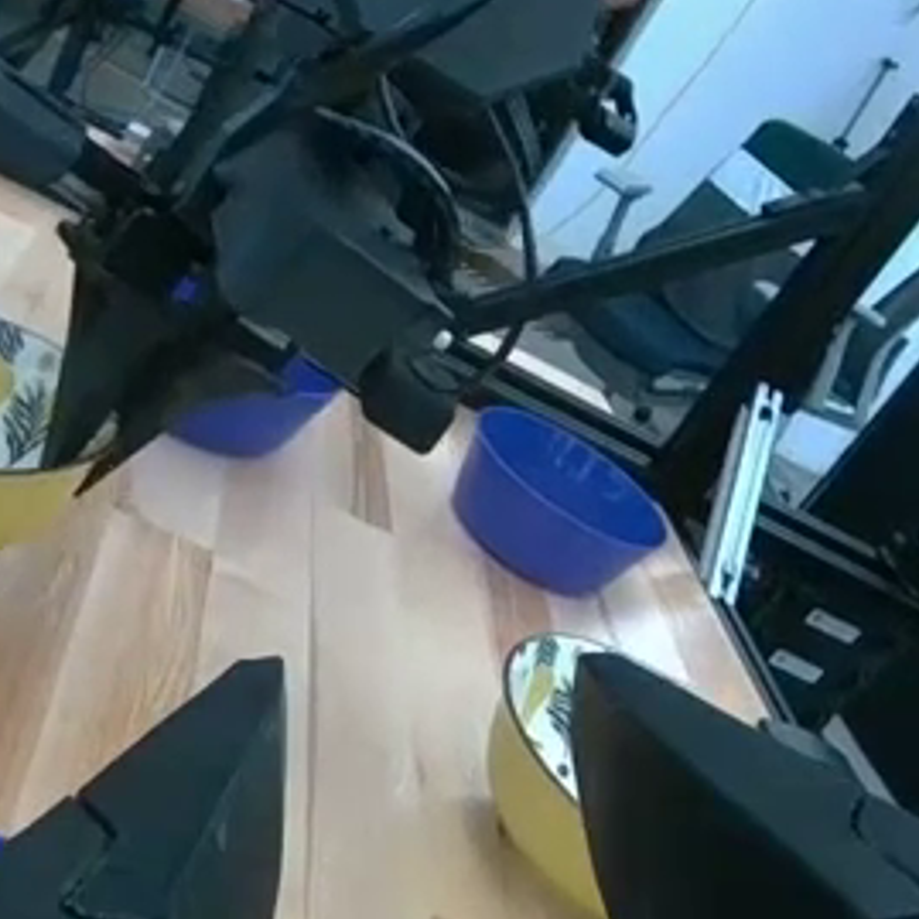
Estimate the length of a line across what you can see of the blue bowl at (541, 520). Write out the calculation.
Physical span ≈ 9.8 cm
Edge pixels: (470, 459), (632, 560)
Apparent span = √((632 − 470)² + (560 − 459)²) = 191 px
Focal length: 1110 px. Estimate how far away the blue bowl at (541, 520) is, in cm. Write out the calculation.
Depth = focal length × physical span ÷ apparent span = 1110 × 9.8 ÷ 191 = 57.0 cm
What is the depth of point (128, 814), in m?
0.071
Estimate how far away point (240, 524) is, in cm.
47.9
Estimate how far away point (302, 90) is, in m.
0.282
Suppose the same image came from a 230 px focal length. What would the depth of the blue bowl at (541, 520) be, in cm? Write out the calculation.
Depth = focal length × physical span ÷ apparent span = 230 × 9.8 ÷ 191 = 11.8 cm
